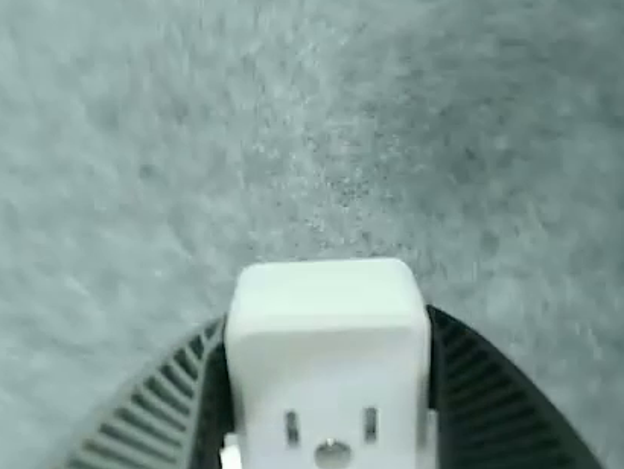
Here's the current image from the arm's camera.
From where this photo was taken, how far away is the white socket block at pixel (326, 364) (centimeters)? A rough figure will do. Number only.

11

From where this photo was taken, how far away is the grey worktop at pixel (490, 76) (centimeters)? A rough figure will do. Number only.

21

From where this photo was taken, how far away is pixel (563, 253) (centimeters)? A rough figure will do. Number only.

21

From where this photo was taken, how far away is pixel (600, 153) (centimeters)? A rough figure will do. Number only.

21

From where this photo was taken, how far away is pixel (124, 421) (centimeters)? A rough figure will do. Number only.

10

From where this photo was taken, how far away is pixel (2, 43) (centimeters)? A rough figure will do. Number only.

23

